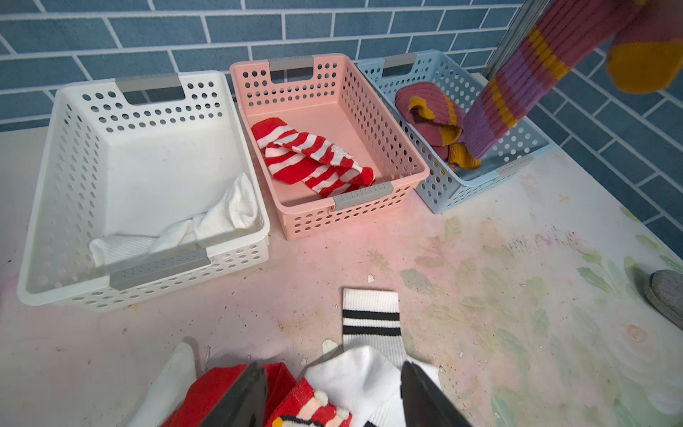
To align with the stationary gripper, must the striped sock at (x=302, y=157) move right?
yep
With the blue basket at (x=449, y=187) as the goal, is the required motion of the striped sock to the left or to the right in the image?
right
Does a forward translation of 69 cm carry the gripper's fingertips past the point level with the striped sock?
yep
